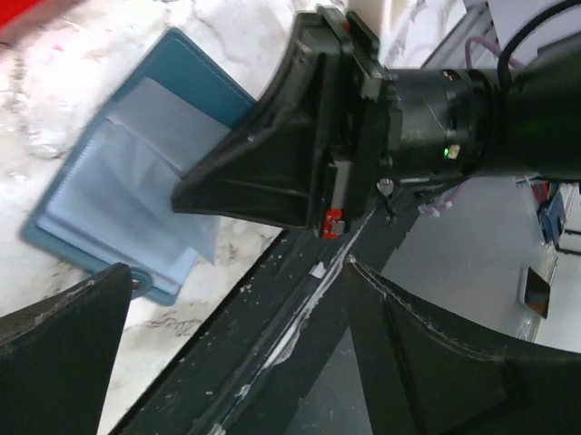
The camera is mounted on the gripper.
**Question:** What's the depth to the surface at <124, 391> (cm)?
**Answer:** 23.8 centimetres

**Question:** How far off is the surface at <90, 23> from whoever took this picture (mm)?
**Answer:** 226 millimetres

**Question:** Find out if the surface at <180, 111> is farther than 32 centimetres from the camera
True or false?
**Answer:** False

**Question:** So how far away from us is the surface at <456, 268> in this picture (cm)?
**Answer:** 55.8 centimetres

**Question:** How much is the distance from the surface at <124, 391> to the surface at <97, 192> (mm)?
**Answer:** 126 millimetres

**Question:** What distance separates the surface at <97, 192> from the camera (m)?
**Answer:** 0.219 metres

